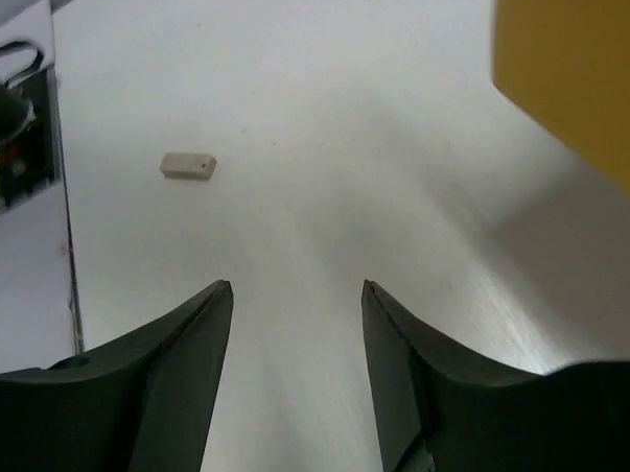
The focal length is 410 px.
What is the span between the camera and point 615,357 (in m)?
0.223

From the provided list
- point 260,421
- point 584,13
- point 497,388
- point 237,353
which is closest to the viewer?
point 497,388

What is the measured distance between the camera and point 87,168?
43.9 cm

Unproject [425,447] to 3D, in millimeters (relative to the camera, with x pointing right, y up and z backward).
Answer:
(19, -37, -70)

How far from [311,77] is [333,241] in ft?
0.584

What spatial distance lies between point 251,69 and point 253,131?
0.278 ft

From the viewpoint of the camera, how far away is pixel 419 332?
9.6 cm

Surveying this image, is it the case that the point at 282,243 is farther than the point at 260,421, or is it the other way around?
the point at 282,243

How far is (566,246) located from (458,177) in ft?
0.282

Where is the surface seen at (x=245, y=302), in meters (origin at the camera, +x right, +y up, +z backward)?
(-0.053, -0.050, -0.309)

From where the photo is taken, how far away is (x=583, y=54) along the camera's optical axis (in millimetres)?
148

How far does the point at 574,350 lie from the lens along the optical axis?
0.231 metres

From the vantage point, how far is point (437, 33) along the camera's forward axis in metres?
0.369

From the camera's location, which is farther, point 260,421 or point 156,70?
point 156,70

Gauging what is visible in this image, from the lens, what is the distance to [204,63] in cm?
45.6

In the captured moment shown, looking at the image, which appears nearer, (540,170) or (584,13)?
(584,13)

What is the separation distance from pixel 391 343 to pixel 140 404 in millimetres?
57

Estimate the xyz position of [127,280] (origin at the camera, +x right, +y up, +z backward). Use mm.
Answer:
(-163, -39, -353)

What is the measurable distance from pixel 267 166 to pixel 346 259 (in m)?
0.119

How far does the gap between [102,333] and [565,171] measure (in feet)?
1.231

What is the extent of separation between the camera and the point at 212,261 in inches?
13.17

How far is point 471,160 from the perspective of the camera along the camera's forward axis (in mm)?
303

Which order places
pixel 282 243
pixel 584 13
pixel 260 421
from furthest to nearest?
1. pixel 282 243
2. pixel 260 421
3. pixel 584 13
